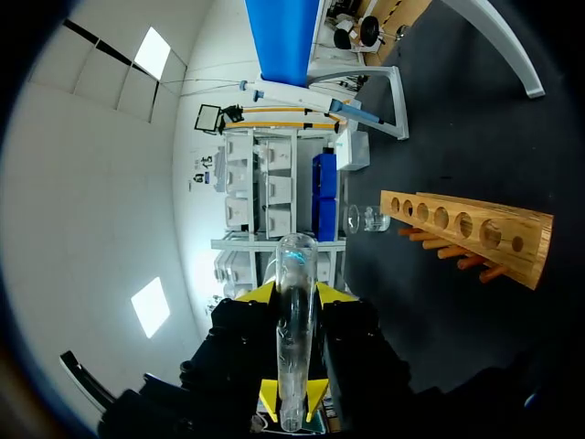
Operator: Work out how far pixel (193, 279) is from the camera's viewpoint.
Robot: 2.51 m.
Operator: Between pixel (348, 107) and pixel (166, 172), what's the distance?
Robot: 2.65 m.
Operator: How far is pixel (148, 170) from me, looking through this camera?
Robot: 1.74 m.
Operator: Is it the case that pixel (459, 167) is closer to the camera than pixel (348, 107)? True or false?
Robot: True.
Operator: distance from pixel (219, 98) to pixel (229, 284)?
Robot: 2.40 m.
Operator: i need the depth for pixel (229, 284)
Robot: 2.02 m.
